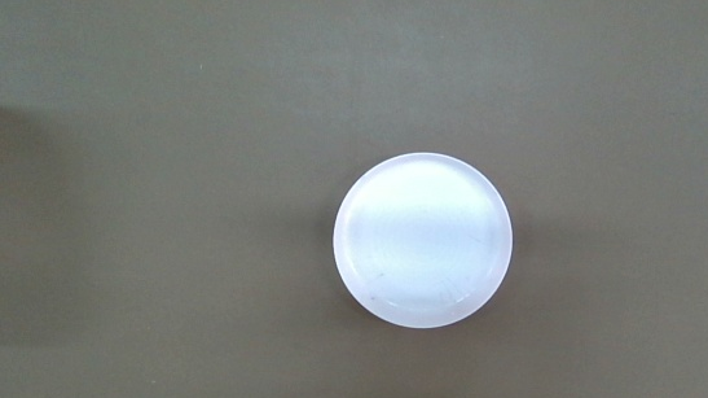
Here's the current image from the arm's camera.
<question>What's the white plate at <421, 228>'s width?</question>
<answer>roughly 7.2 inches</answer>
